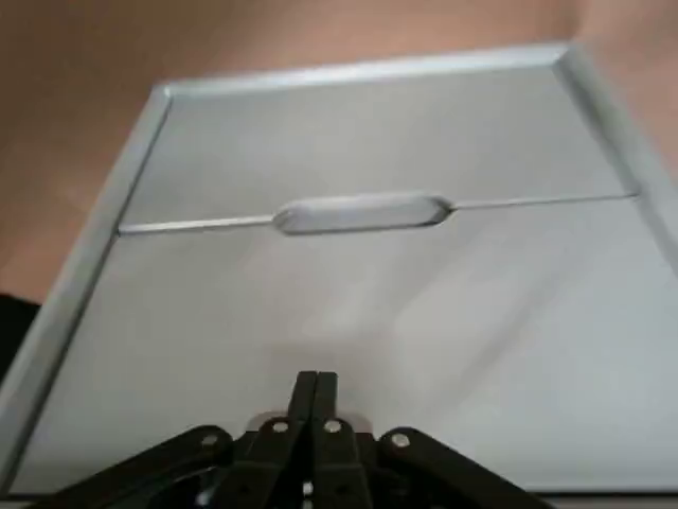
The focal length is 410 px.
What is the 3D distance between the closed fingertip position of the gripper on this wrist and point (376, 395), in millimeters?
36

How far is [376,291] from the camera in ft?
0.70

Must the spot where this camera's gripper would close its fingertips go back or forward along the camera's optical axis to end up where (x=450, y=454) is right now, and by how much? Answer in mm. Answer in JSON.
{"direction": "back", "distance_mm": 59}

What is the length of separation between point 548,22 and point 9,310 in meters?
0.78

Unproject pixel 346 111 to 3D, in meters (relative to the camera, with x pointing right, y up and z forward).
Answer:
(0.005, 0.112, 0.310)

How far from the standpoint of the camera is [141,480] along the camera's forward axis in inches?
3.45

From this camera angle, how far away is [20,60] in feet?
1.11

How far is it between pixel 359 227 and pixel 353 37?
17.3cm

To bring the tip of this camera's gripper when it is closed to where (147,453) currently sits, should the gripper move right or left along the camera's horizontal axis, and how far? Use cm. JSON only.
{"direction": "left", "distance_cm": 3.8}

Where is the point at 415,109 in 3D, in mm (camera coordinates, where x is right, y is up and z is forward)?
(55, 111, 302)

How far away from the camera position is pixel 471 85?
31.3 centimetres

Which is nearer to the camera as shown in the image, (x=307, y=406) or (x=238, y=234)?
(x=307, y=406)

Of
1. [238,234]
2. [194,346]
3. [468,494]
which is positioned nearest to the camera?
[468,494]

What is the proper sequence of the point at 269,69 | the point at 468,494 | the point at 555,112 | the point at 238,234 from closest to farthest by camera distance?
the point at 468,494 → the point at 238,234 → the point at 555,112 → the point at 269,69

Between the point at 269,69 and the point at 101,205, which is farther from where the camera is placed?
the point at 269,69

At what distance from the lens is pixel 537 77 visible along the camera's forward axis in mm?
310

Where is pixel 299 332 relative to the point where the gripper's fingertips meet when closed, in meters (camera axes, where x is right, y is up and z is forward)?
(-0.012, 0.015, 0.048)

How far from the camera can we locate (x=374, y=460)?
8.7cm

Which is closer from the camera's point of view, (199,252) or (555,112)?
(199,252)

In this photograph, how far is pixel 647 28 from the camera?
0.31m

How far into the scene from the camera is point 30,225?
1.630 feet

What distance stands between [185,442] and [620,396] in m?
0.17

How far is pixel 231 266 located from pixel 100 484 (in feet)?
0.51

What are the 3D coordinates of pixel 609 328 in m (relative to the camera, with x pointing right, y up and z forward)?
(0.123, -0.031, 0.187)

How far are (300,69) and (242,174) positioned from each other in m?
0.12

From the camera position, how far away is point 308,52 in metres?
0.33

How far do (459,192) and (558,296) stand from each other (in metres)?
0.08
